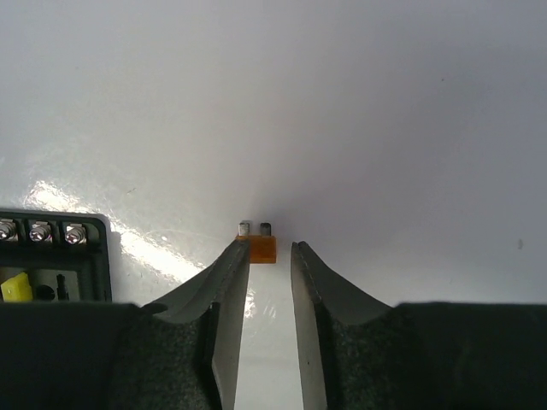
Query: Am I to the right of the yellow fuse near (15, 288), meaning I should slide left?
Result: Yep.
